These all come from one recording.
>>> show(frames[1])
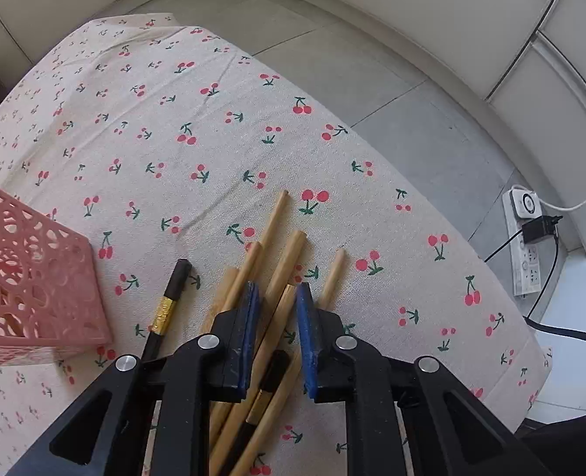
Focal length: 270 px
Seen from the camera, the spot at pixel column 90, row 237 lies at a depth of fourteen centimetres.
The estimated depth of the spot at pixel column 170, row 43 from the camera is eighteen centimetres.
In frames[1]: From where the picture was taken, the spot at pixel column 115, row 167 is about fifteen centimetres away.
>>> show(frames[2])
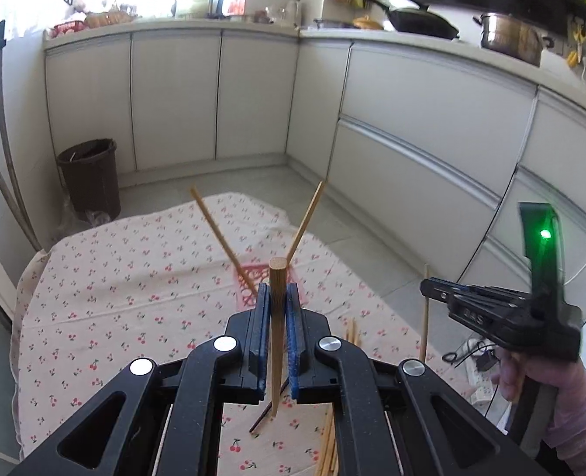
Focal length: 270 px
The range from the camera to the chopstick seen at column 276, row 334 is twelve centimetres.
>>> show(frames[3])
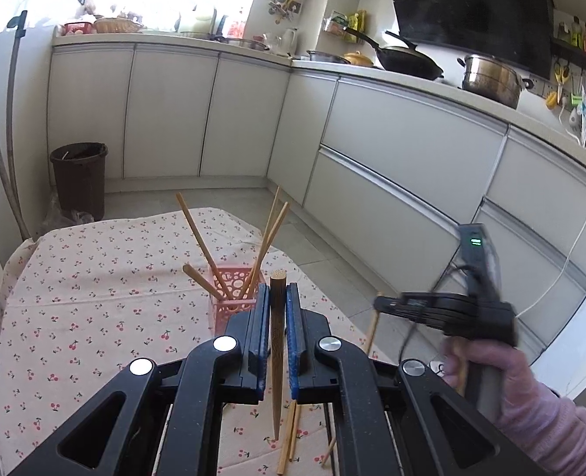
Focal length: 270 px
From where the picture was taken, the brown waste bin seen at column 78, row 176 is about seventy-four centimetres away.
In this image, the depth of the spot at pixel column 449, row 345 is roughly twenty-one centimetres.
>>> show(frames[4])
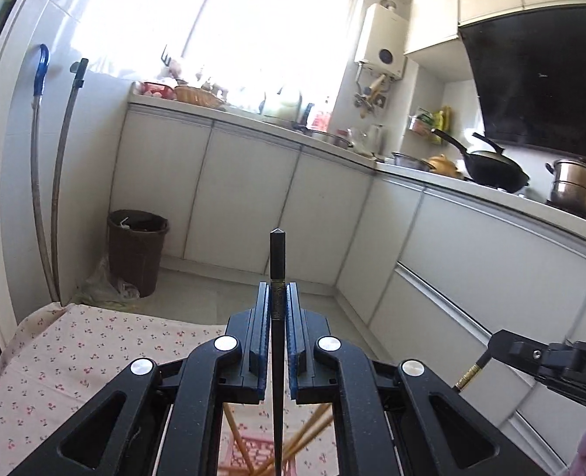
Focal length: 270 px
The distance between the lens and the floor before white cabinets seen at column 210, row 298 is one hundred fourteen centimetres.
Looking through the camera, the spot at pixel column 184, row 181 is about one hundred eight centimetres away.
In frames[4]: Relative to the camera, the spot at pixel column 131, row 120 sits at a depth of ninety-two centimetres.
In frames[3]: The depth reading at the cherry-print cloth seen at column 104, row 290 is thirty-eight centimetres.
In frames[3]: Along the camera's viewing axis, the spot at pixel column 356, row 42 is one hundred forty-one centimetres out.
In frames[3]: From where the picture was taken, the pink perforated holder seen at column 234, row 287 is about forty centimetres away.
